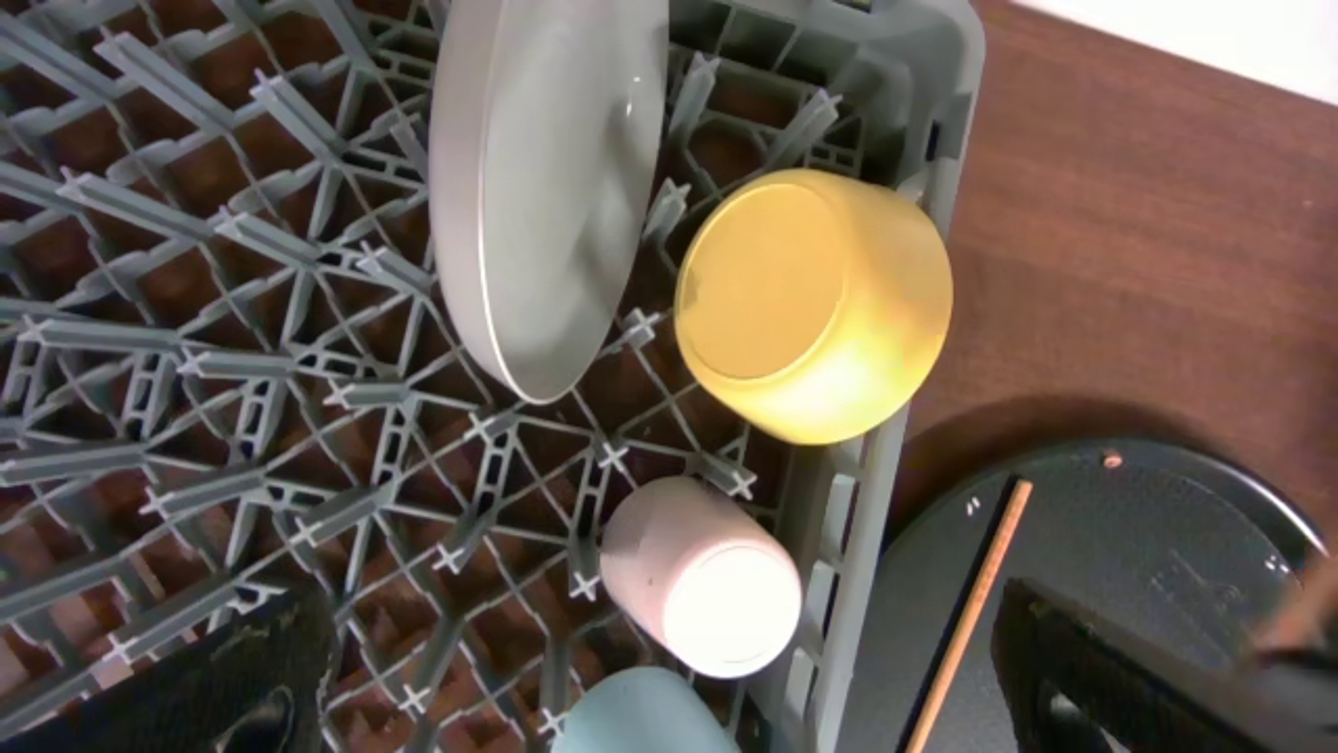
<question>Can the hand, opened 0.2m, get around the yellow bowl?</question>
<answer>Yep.</answer>
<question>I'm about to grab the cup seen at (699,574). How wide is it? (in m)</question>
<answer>0.061m.</answer>
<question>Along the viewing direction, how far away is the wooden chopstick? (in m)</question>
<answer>0.382m.</answer>
